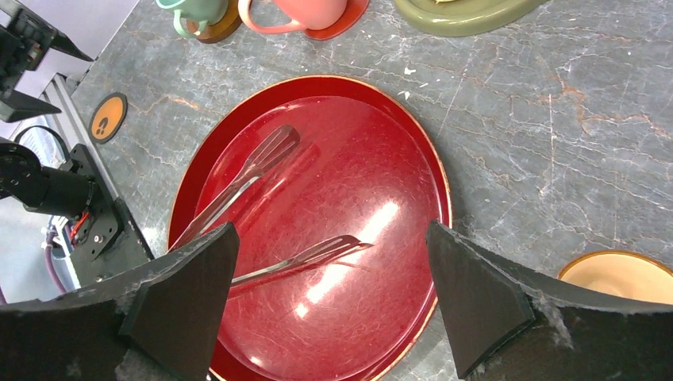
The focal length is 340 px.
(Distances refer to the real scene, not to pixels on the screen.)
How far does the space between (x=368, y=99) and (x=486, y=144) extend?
0.376 feet

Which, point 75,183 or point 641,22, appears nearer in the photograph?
point 641,22

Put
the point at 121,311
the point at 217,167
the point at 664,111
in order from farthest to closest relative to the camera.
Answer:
1. the point at 217,167
2. the point at 664,111
3. the point at 121,311

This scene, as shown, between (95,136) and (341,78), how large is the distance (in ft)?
1.432

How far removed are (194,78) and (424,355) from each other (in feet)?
1.413

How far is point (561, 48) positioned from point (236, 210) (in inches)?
13.20

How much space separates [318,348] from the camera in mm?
299

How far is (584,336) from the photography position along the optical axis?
5.5 cm

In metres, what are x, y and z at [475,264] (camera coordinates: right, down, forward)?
(0.040, 0.021, 0.097)

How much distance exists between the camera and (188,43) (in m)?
0.489

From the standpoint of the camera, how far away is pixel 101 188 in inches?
19.01

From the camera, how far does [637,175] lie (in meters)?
0.234

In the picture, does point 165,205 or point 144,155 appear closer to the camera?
point 165,205

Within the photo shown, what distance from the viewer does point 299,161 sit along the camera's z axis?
0.354 metres

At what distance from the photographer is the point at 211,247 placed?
0.117m

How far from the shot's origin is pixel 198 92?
0.455 metres

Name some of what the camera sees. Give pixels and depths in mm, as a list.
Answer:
- small orange cup (622,274): 186 mm

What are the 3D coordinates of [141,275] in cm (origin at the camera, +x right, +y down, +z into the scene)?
(-5.0, 2.2, 8.8)
